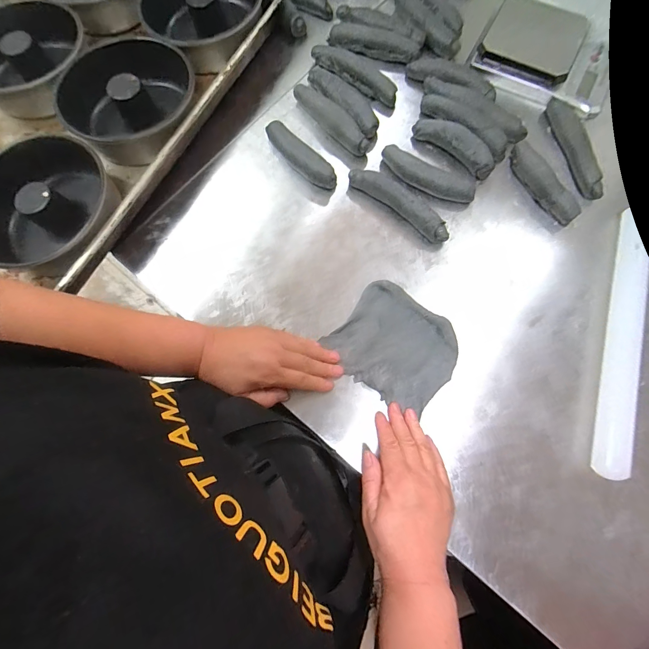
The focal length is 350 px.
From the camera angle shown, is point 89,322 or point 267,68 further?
point 267,68

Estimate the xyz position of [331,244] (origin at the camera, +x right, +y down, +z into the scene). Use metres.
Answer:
(0.009, -0.101, 0.443)

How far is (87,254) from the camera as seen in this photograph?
1.293 ft

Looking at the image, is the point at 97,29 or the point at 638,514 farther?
the point at 97,29

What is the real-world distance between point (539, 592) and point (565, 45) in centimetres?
67.9

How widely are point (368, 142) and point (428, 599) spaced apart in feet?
1.65

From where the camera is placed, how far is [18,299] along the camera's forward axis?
276mm

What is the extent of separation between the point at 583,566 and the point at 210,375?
416mm

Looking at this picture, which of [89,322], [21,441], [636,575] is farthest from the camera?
[636,575]

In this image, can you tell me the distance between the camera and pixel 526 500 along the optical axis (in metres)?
0.36

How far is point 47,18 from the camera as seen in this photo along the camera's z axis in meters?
0.51

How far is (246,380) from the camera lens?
35.2 centimetres

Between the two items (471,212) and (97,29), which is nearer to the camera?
(471,212)

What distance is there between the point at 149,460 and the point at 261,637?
94 mm

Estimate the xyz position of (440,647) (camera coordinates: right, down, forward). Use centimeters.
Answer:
(8.7, 24.2, 26.1)

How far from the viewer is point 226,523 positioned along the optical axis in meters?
0.17

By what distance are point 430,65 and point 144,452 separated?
0.59 meters

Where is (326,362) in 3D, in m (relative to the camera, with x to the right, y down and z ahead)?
(0.002, 0.042, 0.389)

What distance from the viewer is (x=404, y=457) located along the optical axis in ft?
1.10

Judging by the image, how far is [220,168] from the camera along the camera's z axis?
0.47m

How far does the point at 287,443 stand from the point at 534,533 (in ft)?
0.89

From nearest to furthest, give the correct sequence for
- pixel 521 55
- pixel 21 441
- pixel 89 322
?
pixel 21 441 < pixel 89 322 < pixel 521 55

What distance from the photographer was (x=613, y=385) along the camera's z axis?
1.254 ft
